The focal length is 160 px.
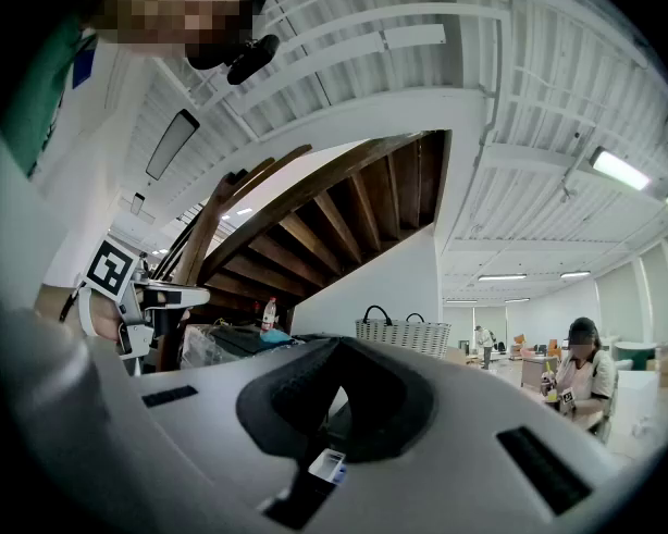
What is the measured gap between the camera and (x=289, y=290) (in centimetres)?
187.2

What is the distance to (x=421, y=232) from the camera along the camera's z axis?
192.3 cm

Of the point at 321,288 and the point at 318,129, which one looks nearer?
the point at 318,129

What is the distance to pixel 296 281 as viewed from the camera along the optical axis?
197.2cm

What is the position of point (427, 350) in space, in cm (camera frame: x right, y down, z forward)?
(33.2, 30.6, 50.7)

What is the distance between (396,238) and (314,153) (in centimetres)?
134.4

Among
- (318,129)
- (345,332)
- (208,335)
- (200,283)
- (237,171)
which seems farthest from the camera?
(345,332)

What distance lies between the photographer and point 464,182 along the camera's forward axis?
3.421 ft

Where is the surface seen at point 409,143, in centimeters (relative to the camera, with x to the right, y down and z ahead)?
(48.3, -80.2, 83.8)

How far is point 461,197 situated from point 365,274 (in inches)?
53.27

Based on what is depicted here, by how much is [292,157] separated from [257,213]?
1.630 feet

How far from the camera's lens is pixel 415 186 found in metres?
1.27

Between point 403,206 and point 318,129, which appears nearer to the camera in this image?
point 318,129

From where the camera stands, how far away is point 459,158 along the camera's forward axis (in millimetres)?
861

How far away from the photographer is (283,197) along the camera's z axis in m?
1.01

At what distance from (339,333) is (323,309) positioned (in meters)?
0.36

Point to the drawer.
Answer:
(326, 466)

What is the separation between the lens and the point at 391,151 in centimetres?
85.4
